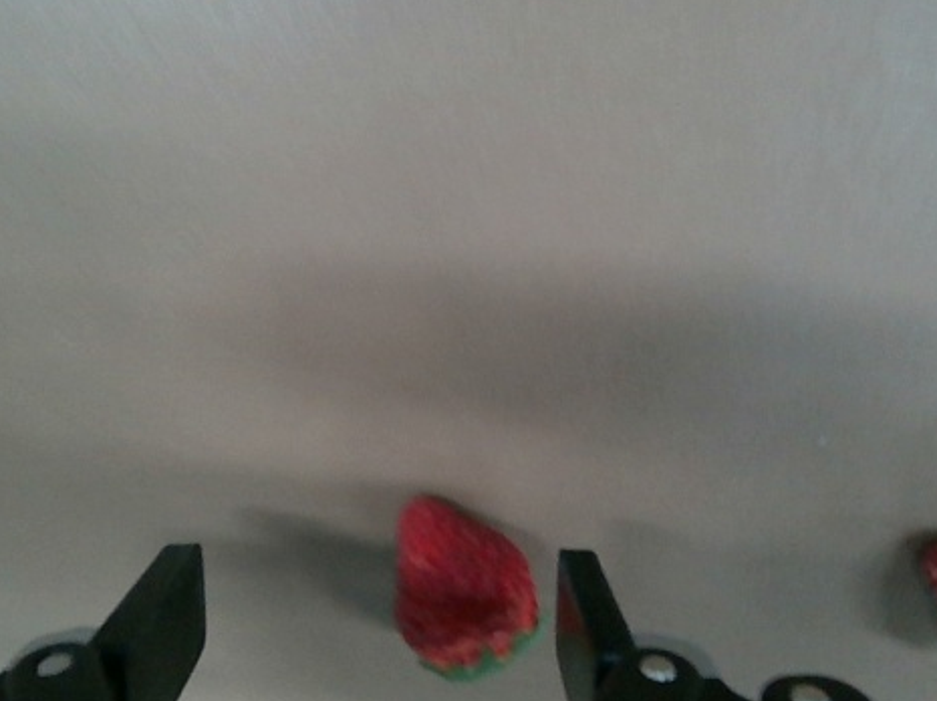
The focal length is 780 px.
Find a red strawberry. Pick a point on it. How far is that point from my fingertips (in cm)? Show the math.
Where the fingertips would meet: at (385, 581), depth: about 16.4 cm
Red strawberry: at (464, 585), depth: about 16.4 cm
Forward = object depth - fingertip depth = 16.4 - 16.4 = 0.0 cm
Right of the fingertips: about 1.7 cm
Down from the fingertips: about 0.1 cm
Distance = sqrt(forward^2 + right^2 + down^2) = sqrt(0.0^2 + 1.7^2 + 0.1^2) = 1.7 cm
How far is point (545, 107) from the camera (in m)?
0.163
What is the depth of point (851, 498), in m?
0.181
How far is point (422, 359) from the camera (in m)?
0.174
